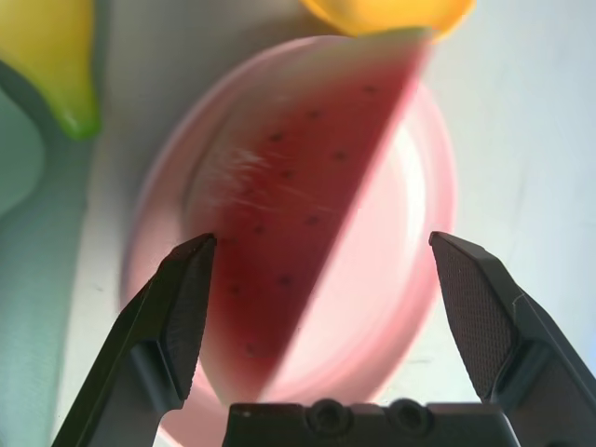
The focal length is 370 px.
From the camera's point of view, which is nearer: the spot at (302,293) or the spot at (502,143)?
Answer: The spot at (302,293)
From the camera's point of view, which is nearer: the spot at (88,415) or the spot at (479,275)?
Answer: The spot at (88,415)
From the camera's point of view, which is nearer: the spot at (506,389) or the spot at (233,323)?
Answer: The spot at (506,389)
Report the depth value at the spot at (48,274).
Answer: 0.115m
Measure how far the spot at (302,293) and the spot at (502,143) are from each other.
Answer: 0.270m
